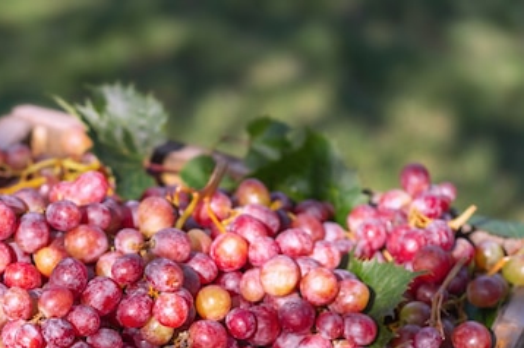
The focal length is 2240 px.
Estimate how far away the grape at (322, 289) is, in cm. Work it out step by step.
Endpoints: (299, 286), (339, 286)
True size ≈ 2.1 cm
Size in the image = 339 - 299 = 40 px
Depth = focal length × true size / size in the image = 2240 × 2.1 / 40 = 117.6 cm
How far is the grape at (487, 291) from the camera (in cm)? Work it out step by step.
Endpoints: (466, 291), (508, 291)
True size ≈ 2.3 cm
Size in the image = 508 - 466 = 42 px
Depth = focal length × true size / size in the image = 2240 × 2.3 / 42 = 122.7 cm
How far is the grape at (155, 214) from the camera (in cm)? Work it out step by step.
Endpoints: (134, 215), (177, 215)
True size ≈ 2.3 cm
Size in the image = 177 - 134 = 43 px
Depth = focal length × true size / size in the image = 2240 × 2.3 / 43 = 119.8 cm
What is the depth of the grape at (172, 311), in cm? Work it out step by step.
Endpoints: (152, 309), (193, 309)
True size ≈ 2.1 cm
Size in the image = 193 - 152 = 41 px
Depth = focal length × true size / size in the image = 2240 × 2.1 / 41 = 114.7 cm
